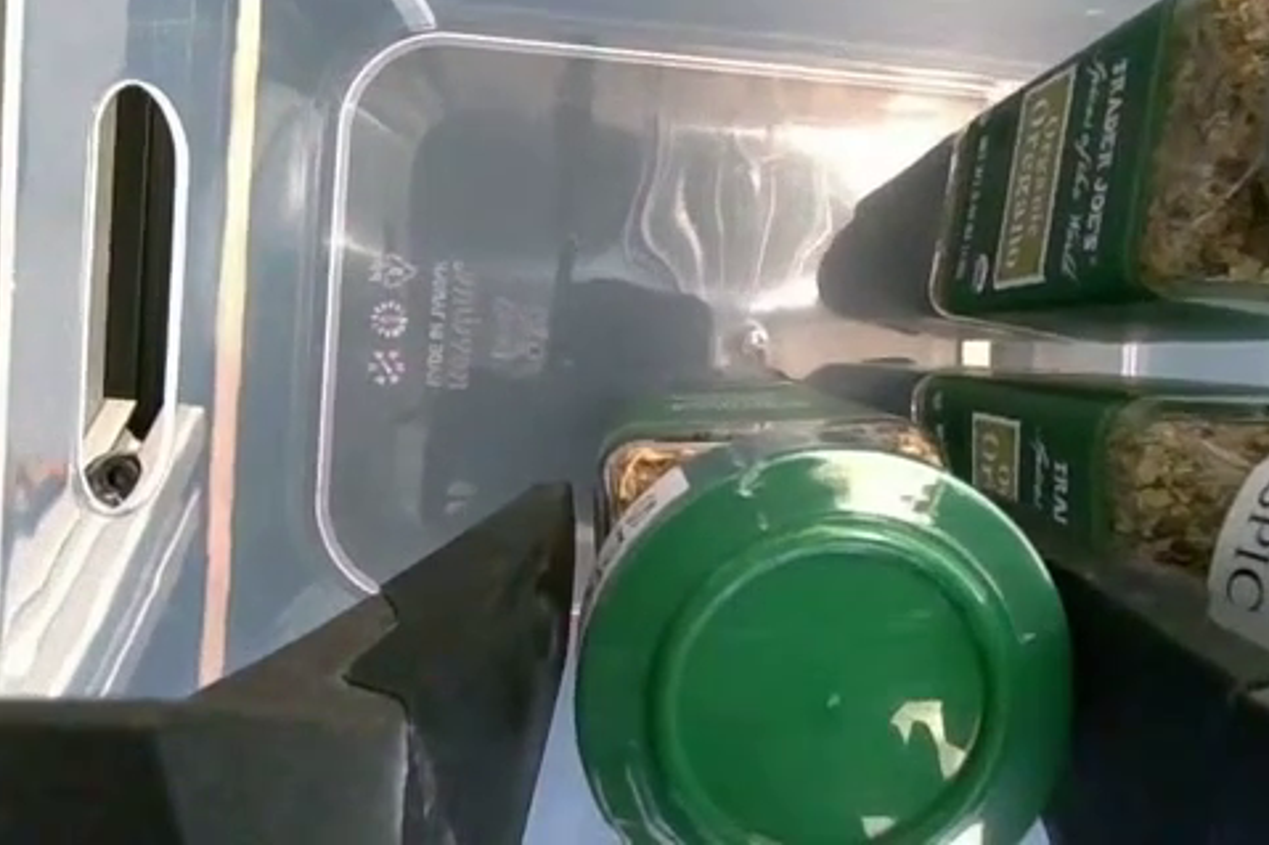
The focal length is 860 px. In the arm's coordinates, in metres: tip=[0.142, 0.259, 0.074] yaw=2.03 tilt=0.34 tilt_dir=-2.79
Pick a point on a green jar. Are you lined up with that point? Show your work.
Green jar: pixel (814, 668)
Spot straight below the gripper: (766, 520)
Error right in the picture ≈ -0.001 m
Error up in the picture ≈ -0.006 m
Picture right, in the arm's axes = (cos(yaw), sin(yaw)) = (cos(2.03), sin(2.03)) = (-0.443, 0.896)
Picture up, in the arm's axes = (-sin(yaw), cos(yaw)) = (-0.896, -0.443)
Move = error right · picture right + error up · picture up = -0.001 · (-0.443, 0.896) + (-0.006) · (-0.896, -0.443) = (0.006, 0.002) m
Target = tip + move = (0.142, 0.259) + (0.006, 0.002) = (0.148, 0.261) m
Distance to move = √(0.006² + 0.002²) = 0.006 m
Lined up (within 0.02 m)? 0.006 < 0.02, so yes
